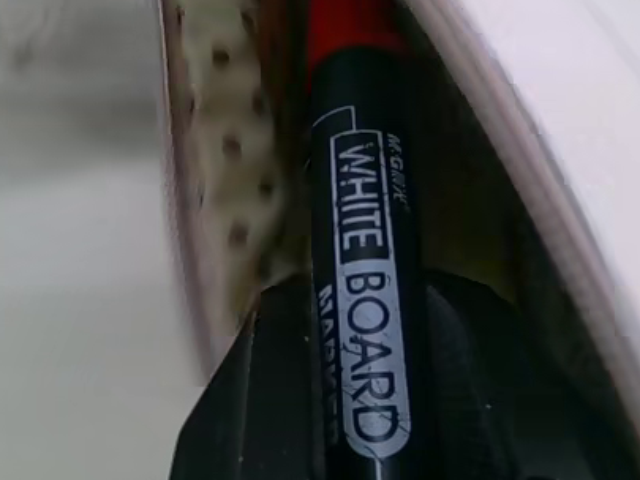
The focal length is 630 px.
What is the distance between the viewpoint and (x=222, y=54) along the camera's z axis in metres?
0.10

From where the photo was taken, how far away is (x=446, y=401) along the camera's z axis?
7.0cm

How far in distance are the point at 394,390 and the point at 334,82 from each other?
0.05m

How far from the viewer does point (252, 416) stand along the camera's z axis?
0.06 meters

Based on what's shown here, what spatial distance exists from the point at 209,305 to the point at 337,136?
0.109ft

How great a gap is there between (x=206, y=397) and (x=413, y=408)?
0.079ft

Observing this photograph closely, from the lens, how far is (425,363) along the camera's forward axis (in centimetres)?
7.6

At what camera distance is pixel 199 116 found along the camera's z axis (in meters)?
0.10

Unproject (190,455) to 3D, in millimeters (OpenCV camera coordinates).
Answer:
(-13, 22, 61)

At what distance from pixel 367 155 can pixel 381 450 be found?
0.04 metres

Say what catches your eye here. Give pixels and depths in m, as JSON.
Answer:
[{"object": "red marker", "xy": [359, 294], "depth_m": 0.080}]

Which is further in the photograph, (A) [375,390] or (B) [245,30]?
(B) [245,30]

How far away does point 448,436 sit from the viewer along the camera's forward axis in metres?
0.07

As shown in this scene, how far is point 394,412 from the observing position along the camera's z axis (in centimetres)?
7.2

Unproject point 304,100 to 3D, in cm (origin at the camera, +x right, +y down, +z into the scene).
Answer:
(-0.3, -2.4, 10.9)

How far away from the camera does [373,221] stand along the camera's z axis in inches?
3.38
